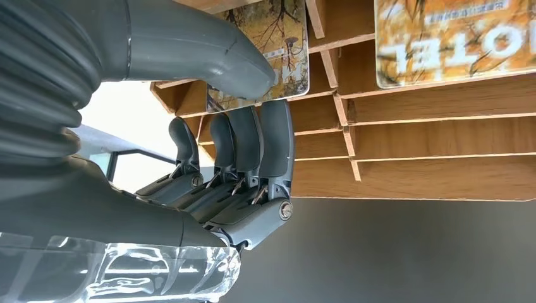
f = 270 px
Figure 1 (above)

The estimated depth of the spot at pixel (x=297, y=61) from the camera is 11.9 centimetres.
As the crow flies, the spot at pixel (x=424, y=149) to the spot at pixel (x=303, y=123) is 7.1 centimetres.
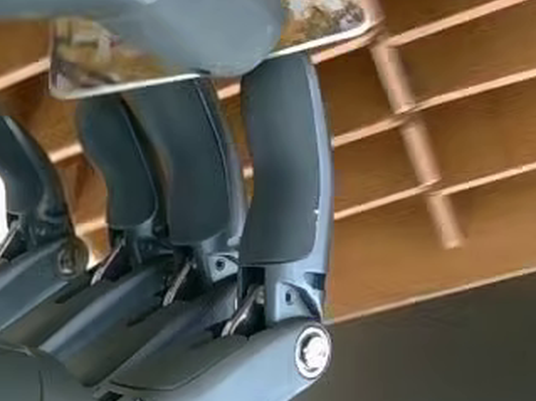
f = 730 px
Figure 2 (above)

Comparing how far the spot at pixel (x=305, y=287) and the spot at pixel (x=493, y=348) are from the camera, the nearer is the spot at pixel (x=305, y=287).
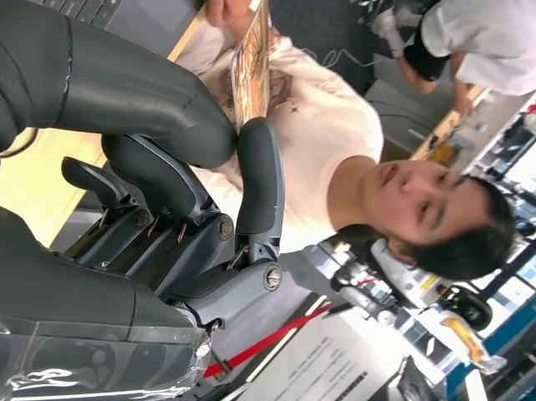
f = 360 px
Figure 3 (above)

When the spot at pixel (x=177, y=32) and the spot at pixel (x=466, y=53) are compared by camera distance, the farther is the spot at pixel (x=466, y=53).
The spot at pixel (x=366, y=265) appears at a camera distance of 192.8 centimetres.
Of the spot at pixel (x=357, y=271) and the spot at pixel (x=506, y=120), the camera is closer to the spot at pixel (x=357, y=271).
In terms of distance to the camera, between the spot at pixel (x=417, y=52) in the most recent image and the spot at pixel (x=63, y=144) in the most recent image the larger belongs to the spot at pixel (x=417, y=52) in the most recent image.
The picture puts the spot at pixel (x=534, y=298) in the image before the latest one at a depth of 27.8 centimetres.
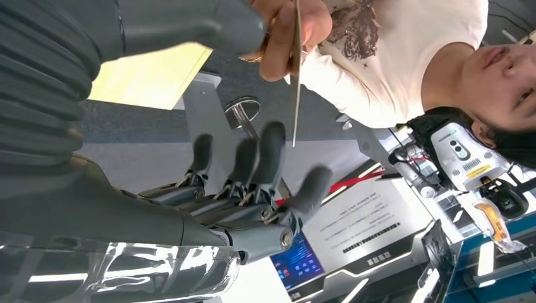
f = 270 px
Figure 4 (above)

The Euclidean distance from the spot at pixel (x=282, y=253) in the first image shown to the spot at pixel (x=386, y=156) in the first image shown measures 14.9 centimetres.
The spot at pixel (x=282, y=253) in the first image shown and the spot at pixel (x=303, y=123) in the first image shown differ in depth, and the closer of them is the spot at pixel (x=303, y=123) in the first image shown.
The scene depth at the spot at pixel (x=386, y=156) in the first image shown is 16.1 centimetres.
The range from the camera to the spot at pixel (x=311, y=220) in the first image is 27.0 centimetres.
